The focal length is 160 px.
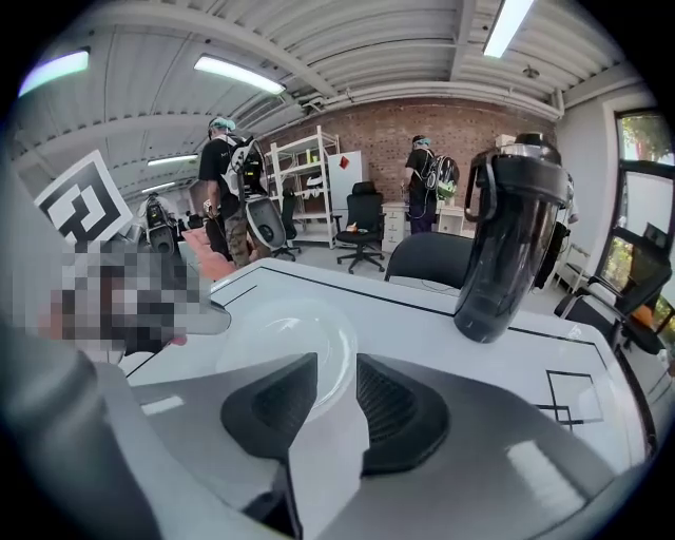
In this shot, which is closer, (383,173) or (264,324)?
(264,324)

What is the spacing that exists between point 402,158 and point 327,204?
1409mm

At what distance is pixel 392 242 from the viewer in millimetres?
2306

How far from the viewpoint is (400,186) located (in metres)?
2.307

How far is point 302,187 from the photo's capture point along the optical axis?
9.493ft

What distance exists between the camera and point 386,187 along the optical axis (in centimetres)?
240.4

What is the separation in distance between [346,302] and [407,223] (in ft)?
8.236

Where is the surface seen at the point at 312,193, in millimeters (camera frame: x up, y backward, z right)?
(1254, -2308, -395)

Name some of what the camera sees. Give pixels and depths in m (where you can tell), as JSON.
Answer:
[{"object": "tall bottle", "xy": [512, 232]}, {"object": "plate", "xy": [284, 331], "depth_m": 0.190}]

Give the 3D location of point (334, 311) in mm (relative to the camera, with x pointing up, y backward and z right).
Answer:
(-52, -216, -4)

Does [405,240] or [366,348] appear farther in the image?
[405,240]

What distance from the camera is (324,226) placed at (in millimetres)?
3144

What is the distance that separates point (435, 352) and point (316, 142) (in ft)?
9.703

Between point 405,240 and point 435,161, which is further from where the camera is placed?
point 435,161

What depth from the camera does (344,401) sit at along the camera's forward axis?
0.381ft

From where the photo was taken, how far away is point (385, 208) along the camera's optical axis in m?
2.128

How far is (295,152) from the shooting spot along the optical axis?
2.451 m

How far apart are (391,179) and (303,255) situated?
193.1cm
